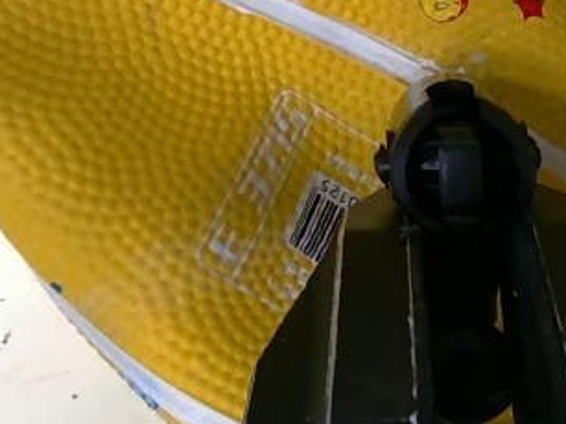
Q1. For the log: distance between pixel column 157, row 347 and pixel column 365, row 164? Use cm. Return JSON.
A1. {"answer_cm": 4.0}

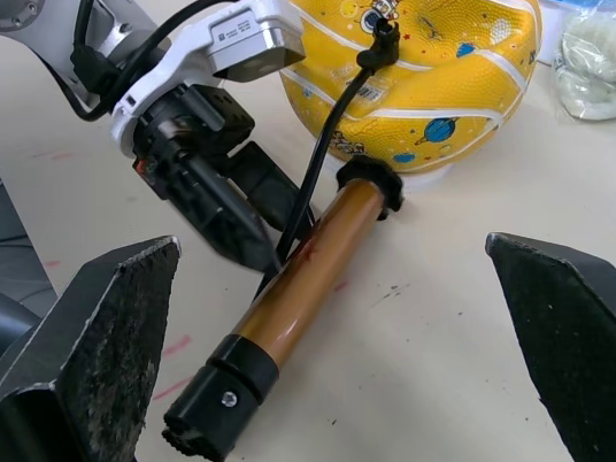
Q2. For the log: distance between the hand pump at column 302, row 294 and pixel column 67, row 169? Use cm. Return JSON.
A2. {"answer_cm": 21.2}

